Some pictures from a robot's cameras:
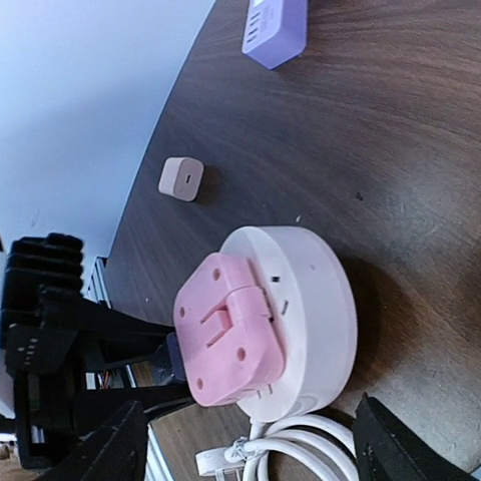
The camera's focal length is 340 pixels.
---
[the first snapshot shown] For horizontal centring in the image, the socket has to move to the left.
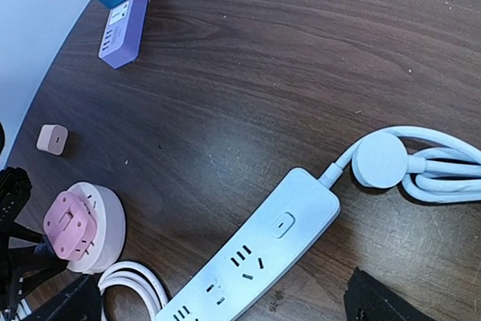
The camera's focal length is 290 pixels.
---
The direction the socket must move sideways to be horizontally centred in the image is right.
